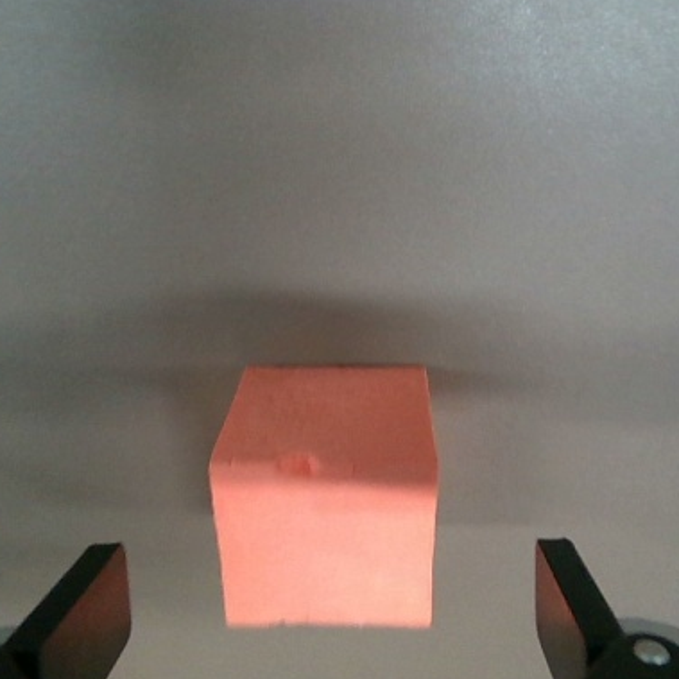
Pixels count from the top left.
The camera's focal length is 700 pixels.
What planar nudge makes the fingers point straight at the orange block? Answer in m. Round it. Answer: About 0.00 meters to the left and 0.01 meters up.
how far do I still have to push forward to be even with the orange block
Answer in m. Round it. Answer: 0.03 meters along the approach axis.
